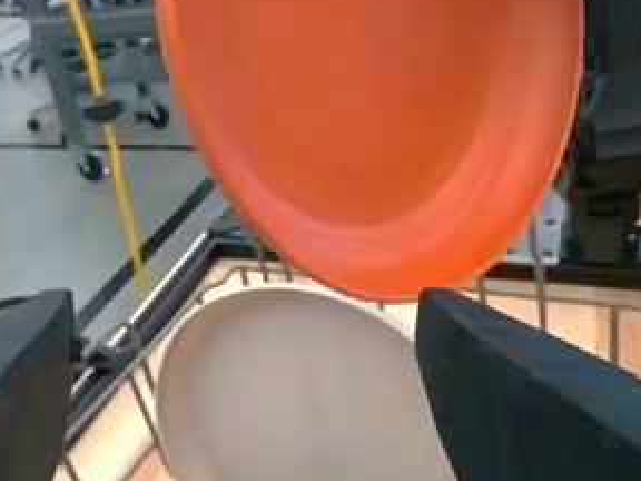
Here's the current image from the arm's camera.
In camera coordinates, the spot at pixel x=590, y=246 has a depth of 66.1 centimetres.
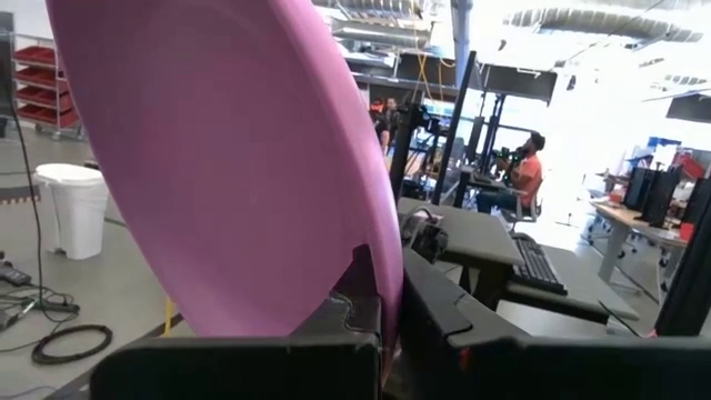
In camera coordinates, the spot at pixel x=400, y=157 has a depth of 113.7 centimetres.
